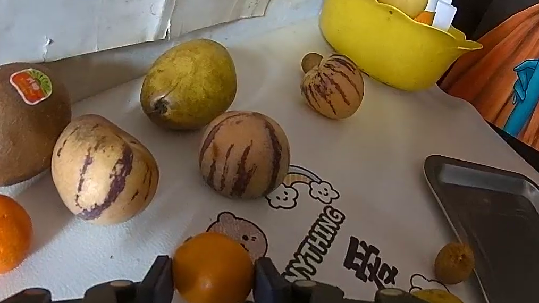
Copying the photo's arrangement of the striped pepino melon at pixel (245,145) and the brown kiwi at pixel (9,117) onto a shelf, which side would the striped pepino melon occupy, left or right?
Right
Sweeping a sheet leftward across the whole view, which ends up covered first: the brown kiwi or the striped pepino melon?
The striped pepino melon
